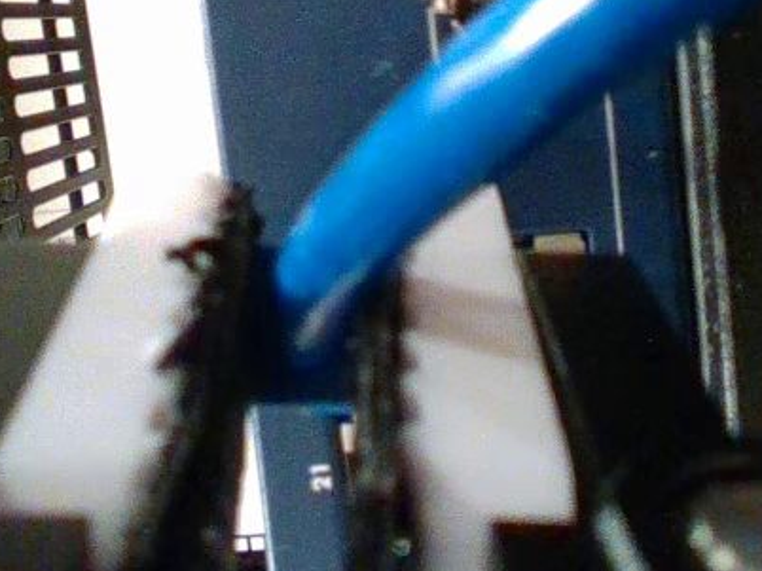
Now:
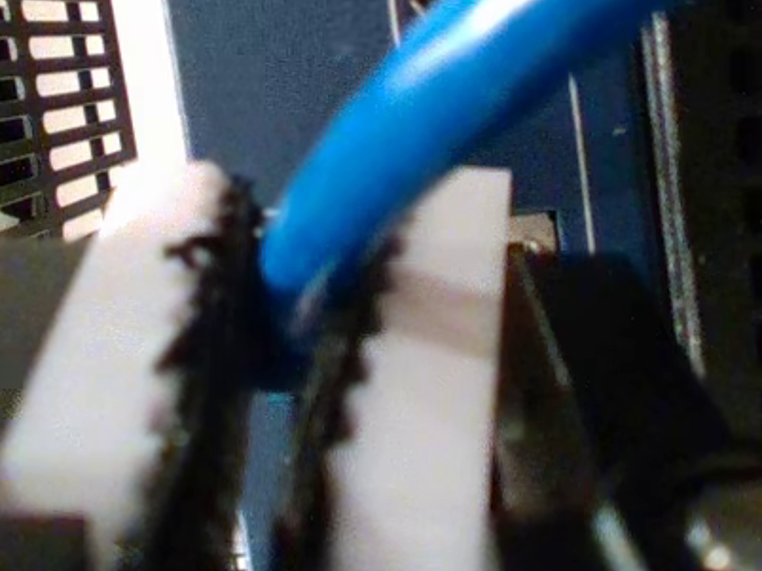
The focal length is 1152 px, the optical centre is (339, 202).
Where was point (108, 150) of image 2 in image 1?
[77, 135]
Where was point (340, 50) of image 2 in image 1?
[378, 64]
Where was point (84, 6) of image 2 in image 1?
out of view
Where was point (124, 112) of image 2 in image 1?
[93, 97]
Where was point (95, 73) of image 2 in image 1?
[65, 56]
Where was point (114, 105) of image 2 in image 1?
[84, 89]
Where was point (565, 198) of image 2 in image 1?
[597, 218]
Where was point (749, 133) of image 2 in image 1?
out of view
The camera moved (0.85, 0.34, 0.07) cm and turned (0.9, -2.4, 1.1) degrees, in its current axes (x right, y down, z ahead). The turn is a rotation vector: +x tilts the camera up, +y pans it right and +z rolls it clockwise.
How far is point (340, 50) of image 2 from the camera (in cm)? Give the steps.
Same point in image 1: (378, 64)
Lens distortion: small
Without the rotation = (378, 64) rotated by (-0.9, 2.4, -1.1) degrees = (424, 81)
Parallax in x = 424 - 340 = 84 px
Pixels from centre = 424 - 339 = 85 px
Depth = (focal length * move right - pixels from centre * move ahead) / parallax = (1152 * 0.85 - 85 * 0.07) / 84 = (979.2 - 5.95) / 84 = 973.25 / 84 = 11.6 cm
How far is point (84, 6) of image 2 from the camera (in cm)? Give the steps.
Same point in image 1: out of view, so can't triangulate
Depth ≈ 53.7 cm
